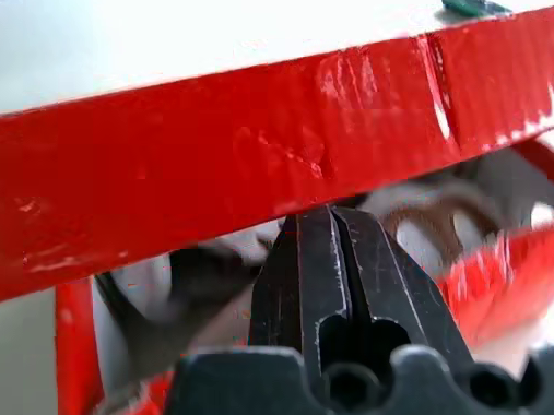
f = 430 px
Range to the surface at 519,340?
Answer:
~168 mm
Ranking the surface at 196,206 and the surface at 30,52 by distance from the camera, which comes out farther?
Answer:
the surface at 30,52
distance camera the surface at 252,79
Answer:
~79 mm
